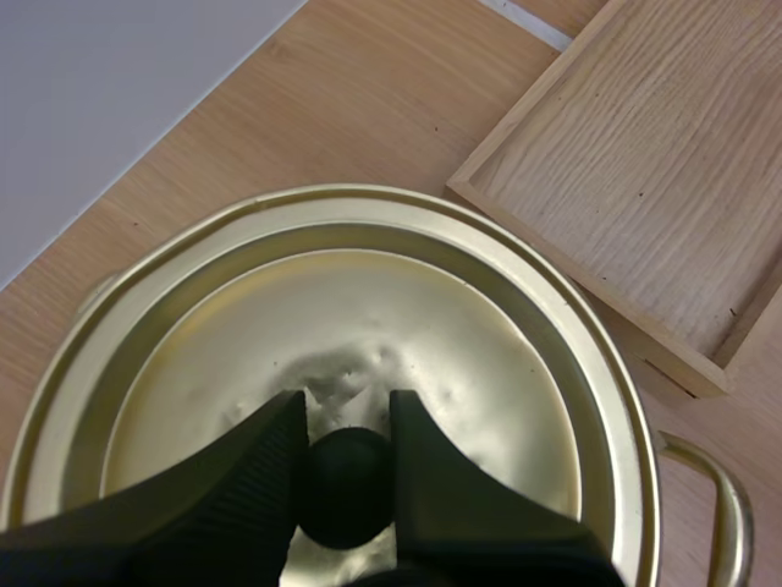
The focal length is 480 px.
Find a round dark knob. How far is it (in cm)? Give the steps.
Pixel: (345, 491)
Endpoints: (342, 429), (342, 549)
Size in the image = 549 - 429 = 120 px
Physical size ~ 2.7 cm
Distance from the camera = focal length * physical size / size in the image = 480 * 2.7 / 120 = 10.8 cm
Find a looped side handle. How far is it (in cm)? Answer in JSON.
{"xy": [721, 491], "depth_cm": 13.6}
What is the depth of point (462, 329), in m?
0.14
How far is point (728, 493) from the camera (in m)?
0.13
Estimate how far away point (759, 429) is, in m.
0.23
